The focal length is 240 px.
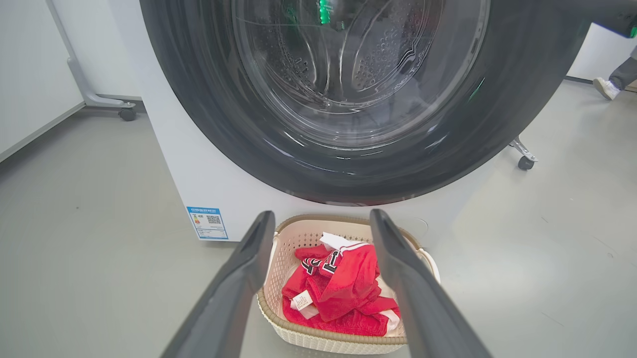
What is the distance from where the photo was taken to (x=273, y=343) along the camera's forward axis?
0.42 m

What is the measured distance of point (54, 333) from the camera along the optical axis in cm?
33.2

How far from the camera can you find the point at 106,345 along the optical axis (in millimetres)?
348

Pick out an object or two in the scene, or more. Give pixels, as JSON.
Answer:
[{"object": "caster", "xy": [522, 161]}, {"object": "clothes", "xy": [344, 288]}, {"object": "wheeled frame leg", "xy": [124, 112]}]
